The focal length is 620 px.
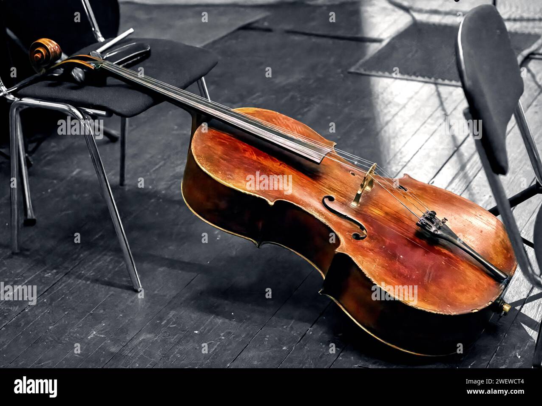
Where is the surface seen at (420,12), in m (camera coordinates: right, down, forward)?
(0.85, -1.09, 3.53)

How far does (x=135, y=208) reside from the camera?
84.8 inches

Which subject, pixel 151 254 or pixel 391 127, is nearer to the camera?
pixel 151 254

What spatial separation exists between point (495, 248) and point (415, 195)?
24cm

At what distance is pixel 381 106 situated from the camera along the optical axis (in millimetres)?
2695

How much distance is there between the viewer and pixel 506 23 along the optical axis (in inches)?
130

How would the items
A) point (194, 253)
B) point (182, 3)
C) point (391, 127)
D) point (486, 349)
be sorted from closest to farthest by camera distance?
point (486, 349)
point (194, 253)
point (391, 127)
point (182, 3)

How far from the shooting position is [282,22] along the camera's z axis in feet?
11.5

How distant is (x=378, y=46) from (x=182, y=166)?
1.38 meters

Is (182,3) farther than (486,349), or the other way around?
(182,3)

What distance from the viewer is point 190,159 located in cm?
156

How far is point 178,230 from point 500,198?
3.75 feet

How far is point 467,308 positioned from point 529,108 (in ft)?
4.97

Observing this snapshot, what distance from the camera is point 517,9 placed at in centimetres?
346

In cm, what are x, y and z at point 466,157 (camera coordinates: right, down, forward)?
(74, -17, 234)

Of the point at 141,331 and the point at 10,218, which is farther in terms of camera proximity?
the point at 10,218

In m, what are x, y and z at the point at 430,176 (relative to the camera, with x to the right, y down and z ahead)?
(0.58, -0.10, 2.25)

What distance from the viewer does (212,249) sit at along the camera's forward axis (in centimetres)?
197

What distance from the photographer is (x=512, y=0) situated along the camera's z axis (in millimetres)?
3563

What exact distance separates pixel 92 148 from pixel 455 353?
1.08m

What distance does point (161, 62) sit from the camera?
6.07ft

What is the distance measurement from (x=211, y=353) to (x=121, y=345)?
0.25m

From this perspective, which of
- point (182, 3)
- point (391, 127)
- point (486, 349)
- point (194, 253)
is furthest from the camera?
point (182, 3)
